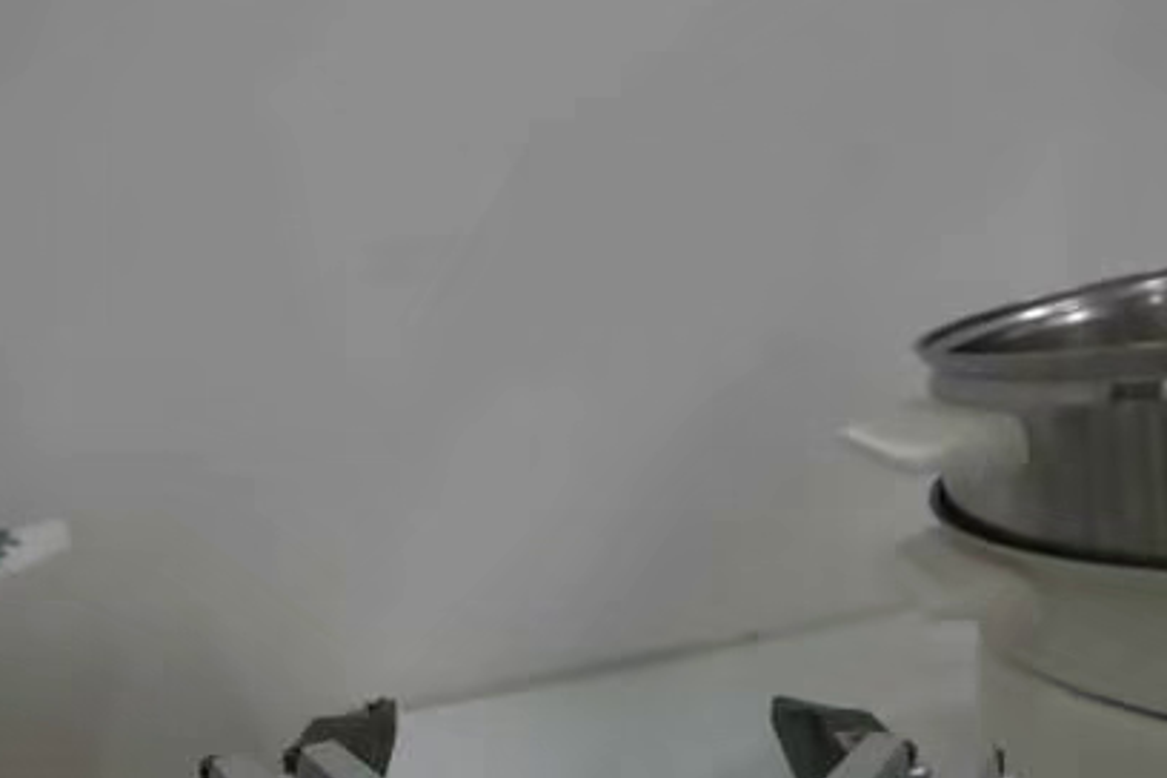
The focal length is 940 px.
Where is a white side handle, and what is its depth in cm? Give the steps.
Location: (933, 436)
Edge pixels: (845, 437), (1025, 437)
Apparent size = 1025 - 845 = 180 px
Real size ≈ 7.1 cm
Depth = focal length · real size / apparent size = 940 · 7.1 / 180 = 37.1 cm
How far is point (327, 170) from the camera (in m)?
0.66
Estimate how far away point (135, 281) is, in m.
0.68
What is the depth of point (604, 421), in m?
0.69
